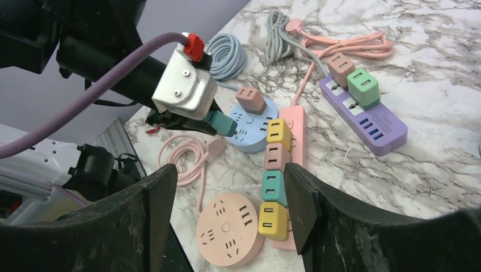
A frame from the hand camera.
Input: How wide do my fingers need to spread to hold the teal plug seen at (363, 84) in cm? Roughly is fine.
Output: 4 cm.
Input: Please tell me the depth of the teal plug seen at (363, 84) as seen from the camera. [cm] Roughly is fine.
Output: 33 cm.
